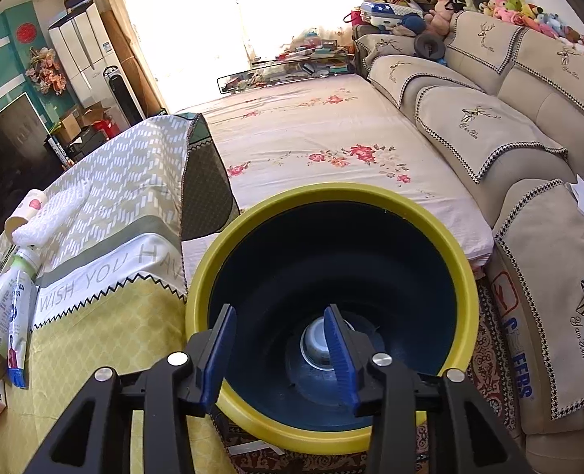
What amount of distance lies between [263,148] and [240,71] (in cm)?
157.6

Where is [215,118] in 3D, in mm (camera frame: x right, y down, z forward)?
(-553, -885, 1685)

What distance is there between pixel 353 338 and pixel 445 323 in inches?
5.14

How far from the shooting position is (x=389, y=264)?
0.247 metres

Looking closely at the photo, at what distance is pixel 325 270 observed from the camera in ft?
0.902

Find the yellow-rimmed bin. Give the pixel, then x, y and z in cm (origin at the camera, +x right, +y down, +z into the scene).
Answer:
(323, 198), at (3.1, -3.8, 25.0)

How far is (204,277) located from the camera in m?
0.205

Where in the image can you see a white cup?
(316,344)

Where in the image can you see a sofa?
(488, 124)

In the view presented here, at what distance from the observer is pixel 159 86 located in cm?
211.6

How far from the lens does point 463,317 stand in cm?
14.8

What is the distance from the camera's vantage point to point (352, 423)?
0.443ft

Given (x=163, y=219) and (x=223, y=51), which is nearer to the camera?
(x=163, y=219)

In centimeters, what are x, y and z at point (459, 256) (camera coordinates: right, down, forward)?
(13.7, 1.4, 17.4)

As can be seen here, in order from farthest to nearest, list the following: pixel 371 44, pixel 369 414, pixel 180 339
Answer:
pixel 371 44 > pixel 180 339 > pixel 369 414

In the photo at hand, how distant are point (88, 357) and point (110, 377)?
0.119m

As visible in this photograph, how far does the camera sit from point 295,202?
0.251 meters

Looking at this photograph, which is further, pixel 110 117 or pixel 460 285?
pixel 110 117

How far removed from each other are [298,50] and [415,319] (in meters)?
2.556

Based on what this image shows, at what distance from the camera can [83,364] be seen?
12.0 centimetres
